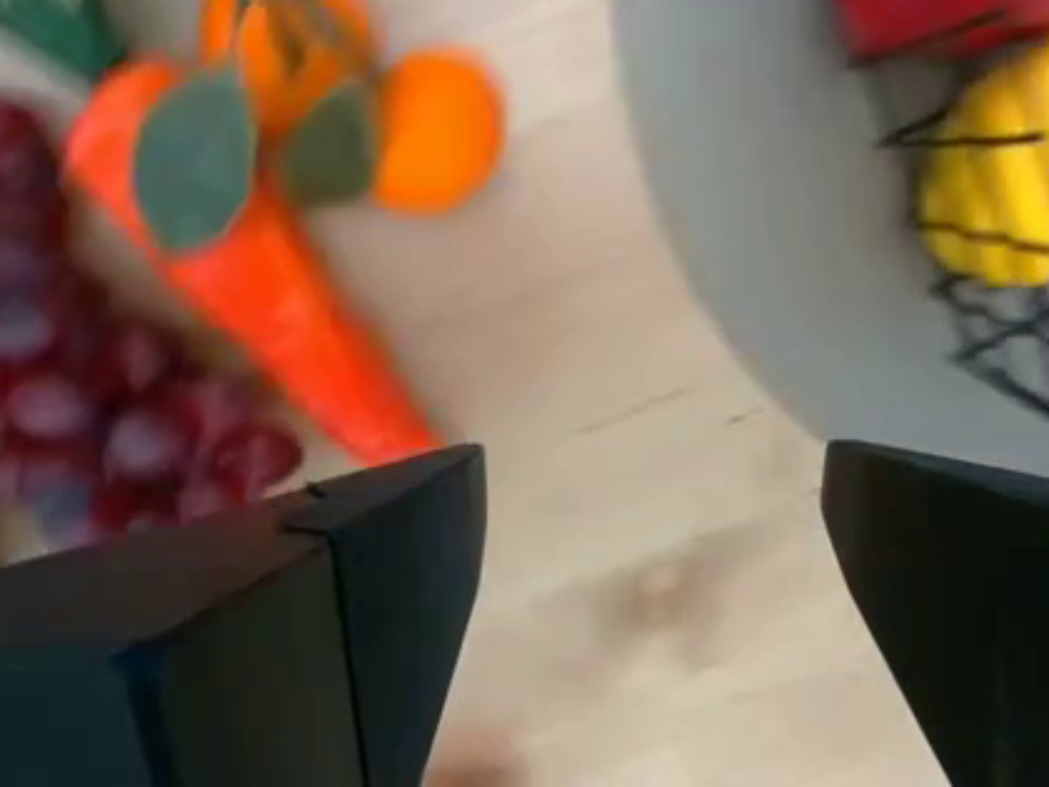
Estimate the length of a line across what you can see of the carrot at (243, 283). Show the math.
Actual size: about 3.1 cm
Opposite edges: (204, 314), (302, 237)
Size in the image = sqrt((302 - 204)^2 + (314 - 237)^2) = 125 px
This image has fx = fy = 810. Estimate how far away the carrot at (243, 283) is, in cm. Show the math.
Distance = focal length * actual size / size in the image = 810 * 3.1 / 125 = 20.1 cm
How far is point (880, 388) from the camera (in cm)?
26.6
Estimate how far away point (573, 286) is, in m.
0.24
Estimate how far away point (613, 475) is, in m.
0.26
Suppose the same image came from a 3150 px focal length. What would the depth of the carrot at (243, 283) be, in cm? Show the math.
Distance = focal length * actual size / size in the image = 3150 * 3.1 / 125 = 78.1 cm
